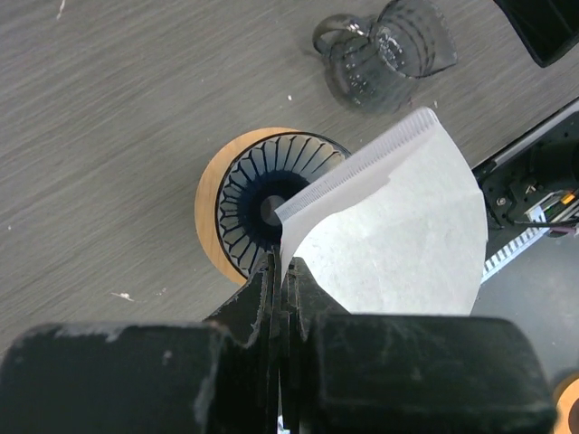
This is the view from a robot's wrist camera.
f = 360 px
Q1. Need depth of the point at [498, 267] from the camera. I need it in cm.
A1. around 47 cm

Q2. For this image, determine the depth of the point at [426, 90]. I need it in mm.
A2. around 434 mm

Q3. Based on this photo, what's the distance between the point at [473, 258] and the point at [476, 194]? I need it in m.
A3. around 0.03 m

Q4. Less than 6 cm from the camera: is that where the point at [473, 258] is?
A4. no

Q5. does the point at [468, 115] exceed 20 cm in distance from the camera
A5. yes

